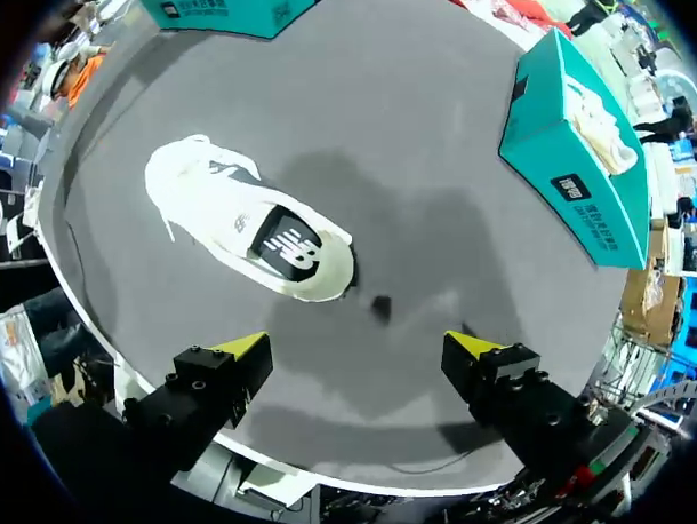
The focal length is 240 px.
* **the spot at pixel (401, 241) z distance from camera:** 29 cm
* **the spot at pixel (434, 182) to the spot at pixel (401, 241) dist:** 9 cm
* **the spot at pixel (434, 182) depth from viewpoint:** 28 cm
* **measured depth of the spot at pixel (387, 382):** 30 cm
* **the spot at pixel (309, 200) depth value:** 28 cm
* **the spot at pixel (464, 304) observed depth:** 30 cm
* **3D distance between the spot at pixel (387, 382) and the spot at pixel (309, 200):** 26 cm
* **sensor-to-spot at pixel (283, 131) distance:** 27 cm
